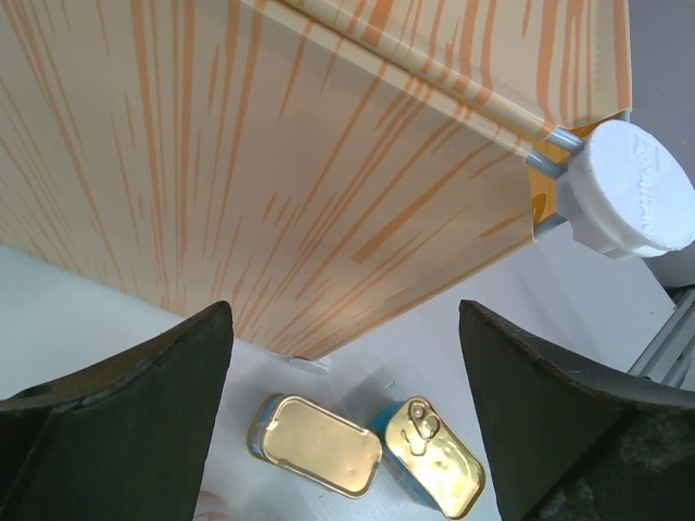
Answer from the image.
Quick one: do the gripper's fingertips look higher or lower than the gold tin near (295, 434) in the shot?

In the shot, the gripper's fingertips appear higher than the gold tin near (295, 434).

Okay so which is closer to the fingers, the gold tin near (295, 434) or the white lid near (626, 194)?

The white lid — that one's closer.

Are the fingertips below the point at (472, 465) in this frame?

No.

